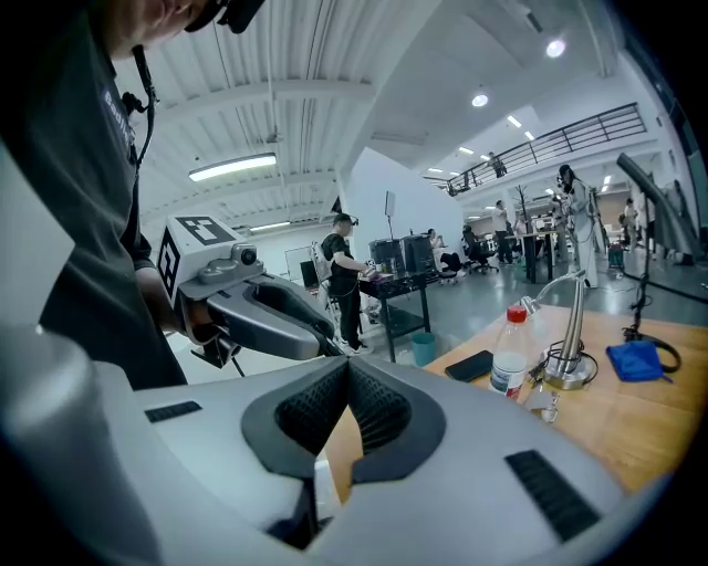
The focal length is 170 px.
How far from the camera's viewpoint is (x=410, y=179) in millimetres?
3285

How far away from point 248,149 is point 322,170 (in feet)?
4.84

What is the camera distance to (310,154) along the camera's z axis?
2321 mm

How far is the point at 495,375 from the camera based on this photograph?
8.80 inches

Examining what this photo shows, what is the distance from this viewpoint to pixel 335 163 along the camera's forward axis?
2.68 metres

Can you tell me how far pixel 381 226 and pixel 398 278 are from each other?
1865 millimetres

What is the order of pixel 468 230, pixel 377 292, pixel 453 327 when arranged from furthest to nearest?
pixel 468 230 > pixel 453 327 > pixel 377 292

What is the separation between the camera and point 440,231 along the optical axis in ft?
11.74

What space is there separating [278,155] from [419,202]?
2.94 metres

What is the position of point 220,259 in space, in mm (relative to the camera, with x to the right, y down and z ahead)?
(-132, -21, 140)

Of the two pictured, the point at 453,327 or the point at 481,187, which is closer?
the point at 453,327

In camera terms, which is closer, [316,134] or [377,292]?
[377,292]

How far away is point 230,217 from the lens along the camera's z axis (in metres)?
3.78

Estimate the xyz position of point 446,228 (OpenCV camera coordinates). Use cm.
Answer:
(222.2, -125.0, 362.9)

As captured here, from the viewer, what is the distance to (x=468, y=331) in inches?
60.52

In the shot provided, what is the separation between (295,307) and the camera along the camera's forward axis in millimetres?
163

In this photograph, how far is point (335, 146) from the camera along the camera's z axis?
2260 millimetres

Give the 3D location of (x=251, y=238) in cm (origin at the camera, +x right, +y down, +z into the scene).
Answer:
(-283.1, -116.6, 415.2)

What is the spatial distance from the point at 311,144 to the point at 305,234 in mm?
2673

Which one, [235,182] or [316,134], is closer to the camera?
[316,134]

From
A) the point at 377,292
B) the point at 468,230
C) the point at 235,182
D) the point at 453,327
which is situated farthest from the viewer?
the point at 468,230

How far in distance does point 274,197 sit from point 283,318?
4348 mm

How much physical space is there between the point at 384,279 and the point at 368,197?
2.10 meters
